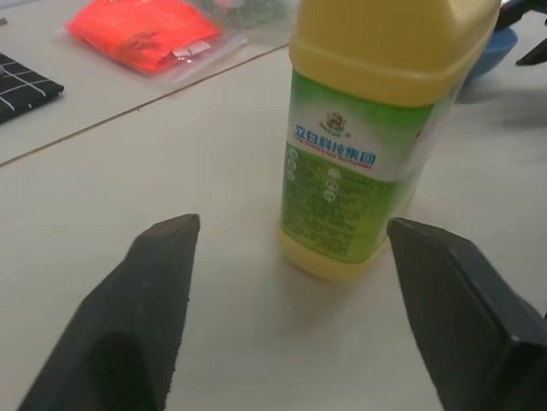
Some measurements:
Looking through the camera, pixel 313,255 is about 20 cm away.
In camera coordinates, pixel 300,167 has a depth of 17 cm.
Of pixel 175,92 and pixel 336,188, the more distant from the viewpoint is pixel 175,92.
The camera sees pixel 38,108 at a depth of 33 cm.
The estimated distance from pixel 38,108 to pixel 336,188 is 31 cm.
From the viewpoint of this photo, pixel 341,210 is 17 cm away.
